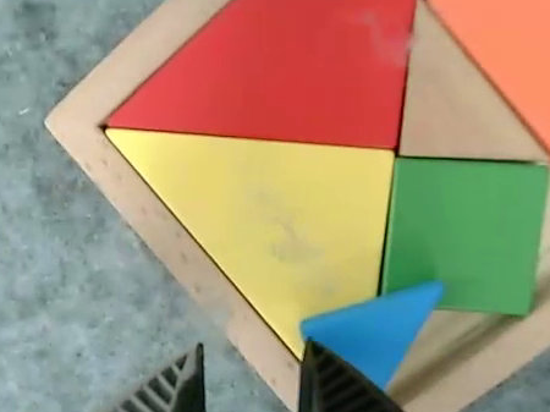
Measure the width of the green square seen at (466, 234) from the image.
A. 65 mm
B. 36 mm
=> B. 36 mm
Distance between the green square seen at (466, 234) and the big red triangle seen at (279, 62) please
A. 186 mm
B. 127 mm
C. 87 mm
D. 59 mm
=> D. 59 mm
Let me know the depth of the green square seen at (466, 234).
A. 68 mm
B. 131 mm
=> B. 131 mm
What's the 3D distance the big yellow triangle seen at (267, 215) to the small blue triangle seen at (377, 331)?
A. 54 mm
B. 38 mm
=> B. 38 mm
